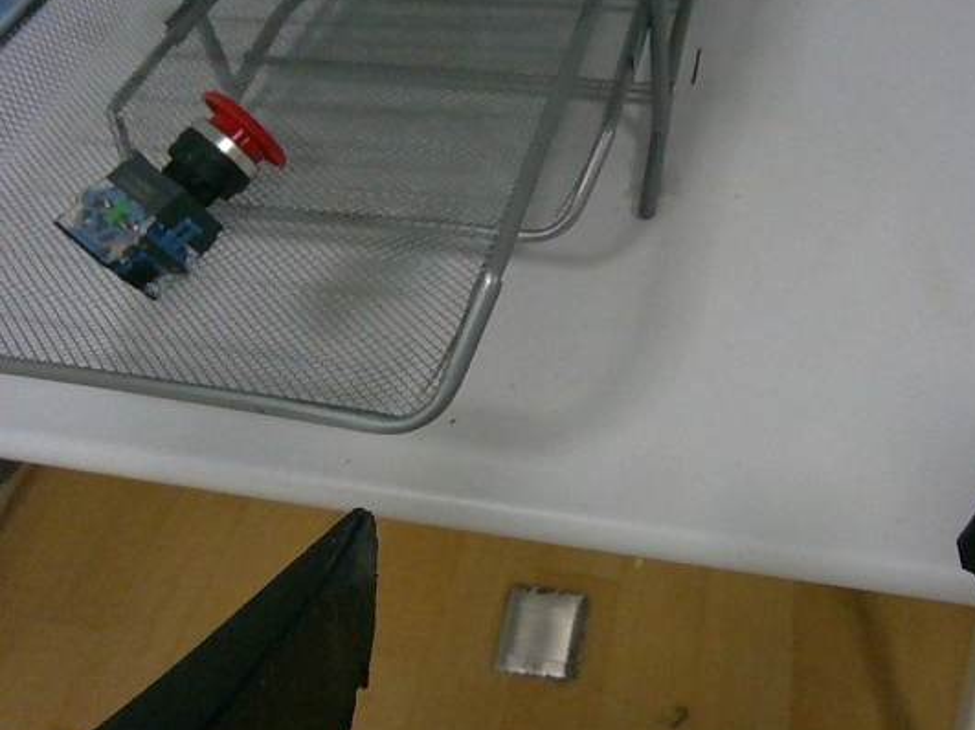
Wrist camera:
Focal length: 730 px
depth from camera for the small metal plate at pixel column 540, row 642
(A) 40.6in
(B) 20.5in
A
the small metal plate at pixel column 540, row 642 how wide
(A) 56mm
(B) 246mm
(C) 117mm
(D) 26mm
C
